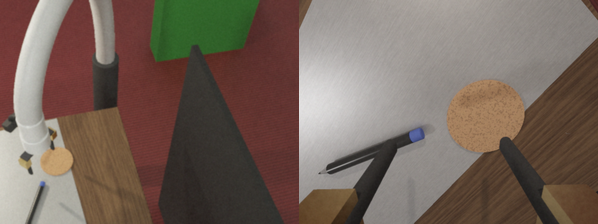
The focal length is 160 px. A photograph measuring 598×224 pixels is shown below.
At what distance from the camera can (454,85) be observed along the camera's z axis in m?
0.17

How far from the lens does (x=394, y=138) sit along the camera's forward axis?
0.18 metres

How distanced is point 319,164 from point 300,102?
0.09 m

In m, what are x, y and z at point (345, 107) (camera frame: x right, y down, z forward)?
(-0.118, -0.005, 0.176)

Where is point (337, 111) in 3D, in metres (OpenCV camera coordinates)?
(-0.129, 0.000, 0.177)

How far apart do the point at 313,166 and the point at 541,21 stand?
31.8 centimetres

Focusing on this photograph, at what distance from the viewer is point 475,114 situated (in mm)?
182

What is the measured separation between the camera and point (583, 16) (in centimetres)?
15.5

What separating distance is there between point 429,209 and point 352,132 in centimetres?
15.9

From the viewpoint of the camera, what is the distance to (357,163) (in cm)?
18.7

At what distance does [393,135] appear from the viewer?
19.1 cm

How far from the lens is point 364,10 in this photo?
0.14 m

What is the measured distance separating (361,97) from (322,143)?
0.08 metres

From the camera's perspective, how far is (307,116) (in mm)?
178

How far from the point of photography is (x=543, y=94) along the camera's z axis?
182 mm

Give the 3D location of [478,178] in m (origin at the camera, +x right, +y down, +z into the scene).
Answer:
(0.043, 0.093, 0.222)

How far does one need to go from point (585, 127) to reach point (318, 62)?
0.32 m

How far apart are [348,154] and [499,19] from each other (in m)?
0.24
